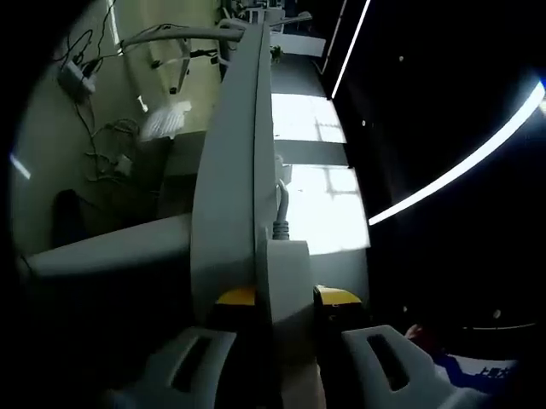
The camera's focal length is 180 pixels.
From this vantage point, how far off is pixel <280, 109>? (in millimetres) Return JSON.
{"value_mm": 4110}
From this vantage point, how far off is pixel <235, 117>? (in millimetres) Return JSON.
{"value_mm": 191}
From this vantage point, how far off is pixel <152, 126>? (in millimetres) Return JSON.
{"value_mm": 824}
From this vantage point, how far off is pixel <160, 79>? (in millimetres) Return JSON.
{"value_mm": 769}
From this vantage point, how far off is pixel <299, 198>? (in millimetres) Return JSON.
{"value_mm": 3382}
